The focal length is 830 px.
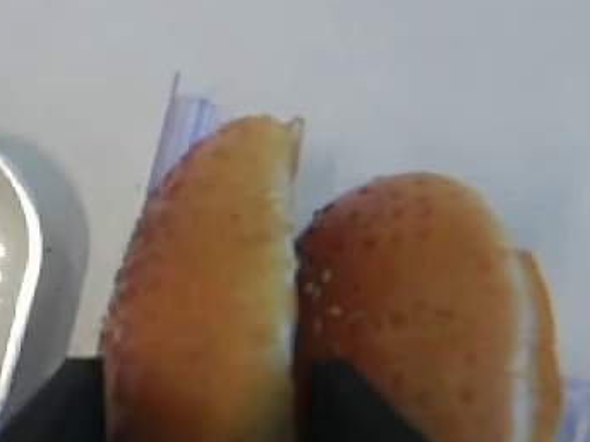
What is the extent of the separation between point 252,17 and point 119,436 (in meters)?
0.132

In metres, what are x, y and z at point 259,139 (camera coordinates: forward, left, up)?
(0.131, 0.006, 0.013)

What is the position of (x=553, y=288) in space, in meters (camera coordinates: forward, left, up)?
(0.220, -0.064, -0.017)

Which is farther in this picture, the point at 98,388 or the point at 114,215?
the point at 114,215

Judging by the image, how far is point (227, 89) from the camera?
0.701 ft

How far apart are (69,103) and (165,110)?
24 millimetres

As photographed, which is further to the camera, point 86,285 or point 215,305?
point 86,285

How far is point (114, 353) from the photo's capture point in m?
0.118

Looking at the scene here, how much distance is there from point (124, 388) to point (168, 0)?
0.420ft

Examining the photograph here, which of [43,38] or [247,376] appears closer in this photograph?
[247,376]

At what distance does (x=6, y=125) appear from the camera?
8.14 inches

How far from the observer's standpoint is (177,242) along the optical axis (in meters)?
0.120

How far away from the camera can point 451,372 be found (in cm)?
12.0

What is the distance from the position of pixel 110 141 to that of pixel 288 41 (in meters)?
0.052

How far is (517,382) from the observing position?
0.120 m

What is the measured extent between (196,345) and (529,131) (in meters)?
0.139

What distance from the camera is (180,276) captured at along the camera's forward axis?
0.116m

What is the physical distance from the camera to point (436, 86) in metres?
0.220

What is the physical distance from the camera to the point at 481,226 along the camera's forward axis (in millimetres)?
133

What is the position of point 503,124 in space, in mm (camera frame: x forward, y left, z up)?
(221, -52, 25)

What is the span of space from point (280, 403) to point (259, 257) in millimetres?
20
